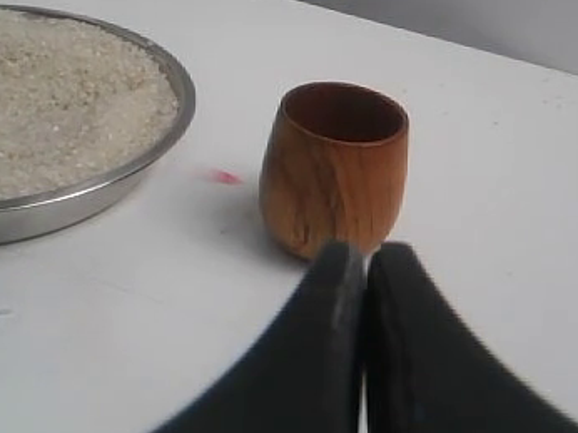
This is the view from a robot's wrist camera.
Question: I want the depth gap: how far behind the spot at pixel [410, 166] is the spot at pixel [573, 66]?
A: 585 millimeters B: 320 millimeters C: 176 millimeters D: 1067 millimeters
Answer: C

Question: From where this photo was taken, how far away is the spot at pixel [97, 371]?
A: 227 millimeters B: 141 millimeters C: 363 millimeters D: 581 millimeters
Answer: C

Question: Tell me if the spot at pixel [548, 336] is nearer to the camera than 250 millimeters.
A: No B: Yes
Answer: A

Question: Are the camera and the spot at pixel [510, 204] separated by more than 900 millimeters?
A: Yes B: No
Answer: B

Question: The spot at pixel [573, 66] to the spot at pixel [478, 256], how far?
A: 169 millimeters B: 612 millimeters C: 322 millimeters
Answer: C

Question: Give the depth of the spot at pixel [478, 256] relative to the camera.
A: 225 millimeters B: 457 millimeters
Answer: B

